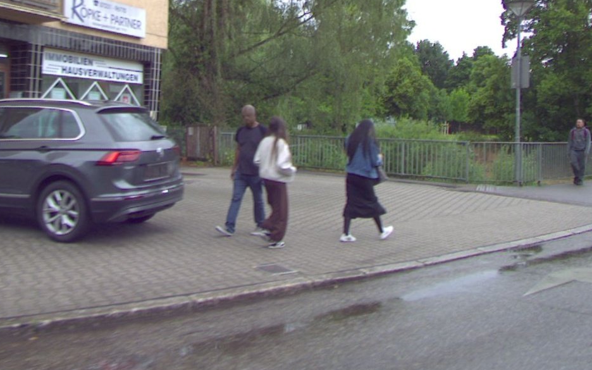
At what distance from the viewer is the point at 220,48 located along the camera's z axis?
26.3 meters

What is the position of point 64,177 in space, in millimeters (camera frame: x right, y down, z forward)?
(-2804, -74, 7331)

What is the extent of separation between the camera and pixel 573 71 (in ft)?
190

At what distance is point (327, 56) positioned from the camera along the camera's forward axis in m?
25.7

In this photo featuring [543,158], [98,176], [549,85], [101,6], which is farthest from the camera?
[549,85]

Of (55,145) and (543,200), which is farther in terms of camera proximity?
(543,200)

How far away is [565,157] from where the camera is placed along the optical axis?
673 inches

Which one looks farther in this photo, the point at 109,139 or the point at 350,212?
the point at 350,212

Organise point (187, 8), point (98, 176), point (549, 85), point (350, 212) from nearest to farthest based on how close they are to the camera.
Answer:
point (98, 176)
point (350, 212)
point (187, 8)
point (549, 85)

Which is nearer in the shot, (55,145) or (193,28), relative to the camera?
(55,145)

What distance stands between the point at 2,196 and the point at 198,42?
19430 mm

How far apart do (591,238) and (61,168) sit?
24.0 ft

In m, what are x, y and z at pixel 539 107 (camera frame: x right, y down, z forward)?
(22.96, -7.32, 63.88)

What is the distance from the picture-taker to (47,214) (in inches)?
278

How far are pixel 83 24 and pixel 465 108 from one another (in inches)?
2935

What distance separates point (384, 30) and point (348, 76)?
2.58m

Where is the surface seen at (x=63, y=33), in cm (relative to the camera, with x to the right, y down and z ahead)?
(-468, -292, 1197)

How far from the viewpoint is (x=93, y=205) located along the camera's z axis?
6.93m

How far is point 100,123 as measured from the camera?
7034 millimetres

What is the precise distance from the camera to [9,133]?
738cm

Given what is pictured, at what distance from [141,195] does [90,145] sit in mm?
803

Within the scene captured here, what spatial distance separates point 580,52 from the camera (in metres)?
59.4

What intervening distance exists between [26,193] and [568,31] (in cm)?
6080
